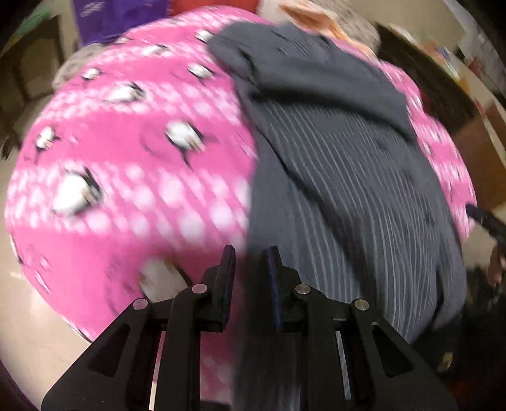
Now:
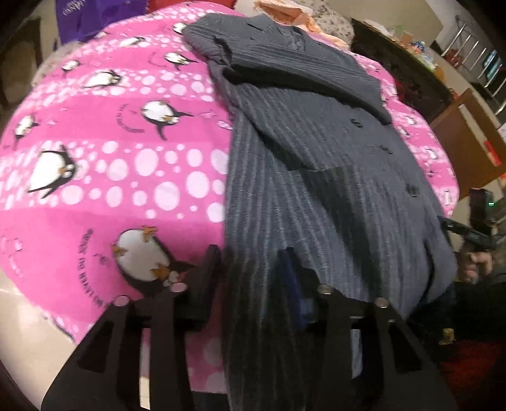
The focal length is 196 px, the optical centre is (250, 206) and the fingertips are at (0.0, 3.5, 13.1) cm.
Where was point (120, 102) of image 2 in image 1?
[144, 121]
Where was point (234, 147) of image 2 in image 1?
[257, 175]
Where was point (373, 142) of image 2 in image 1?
[395, 163]
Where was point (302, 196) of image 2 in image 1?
[319, 228]
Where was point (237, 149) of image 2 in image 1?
[259, 177]
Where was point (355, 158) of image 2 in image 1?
[375, 184]
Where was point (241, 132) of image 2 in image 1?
[264, 159]
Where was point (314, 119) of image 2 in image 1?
[338, 141]
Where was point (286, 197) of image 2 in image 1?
[304, 229]
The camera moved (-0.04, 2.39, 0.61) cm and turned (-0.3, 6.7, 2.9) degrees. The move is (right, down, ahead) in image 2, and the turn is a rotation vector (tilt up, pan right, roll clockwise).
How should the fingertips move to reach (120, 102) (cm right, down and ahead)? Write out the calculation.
Same point in image 1: (144, 121)
Lens distortion: too large to triangulate
Estimated depth ≈ 14.6 cm
Right of the camera ≈ -13.3 cm
Down from the camera ≈ -10.8 cm
Offset = (right, down, depth) - fingertips = (-13.3, -10.8, 14.6) - (0.0, 3.5, 13.1) = (-13.3, -14.3, 1.5) cm
Between the fingers? no
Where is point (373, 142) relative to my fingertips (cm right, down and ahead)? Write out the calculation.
Same point in image 1: (395, 163)
Lens distortion: too large to triangulate
Estimated depth ≈ 21.8 cm
Right of the camera ≈ 16.9 cm
Down from the camera ≈ -8.9 cm
Offset = (right, down, depth) - fingertips = (16.9, -8.9, 21.8) - (0.0, 3.5, 13.1) = (16.9, -12.4, 8.7) cm
Between the fingers? no
